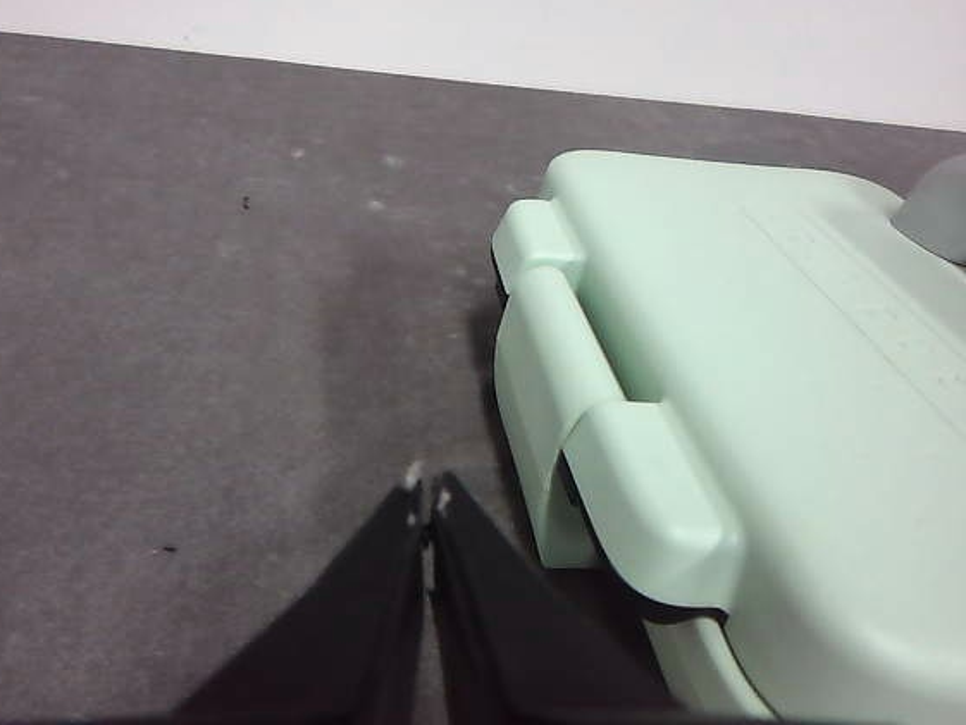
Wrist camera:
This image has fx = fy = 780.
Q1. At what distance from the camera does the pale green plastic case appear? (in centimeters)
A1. Maybe 21.3 cm.

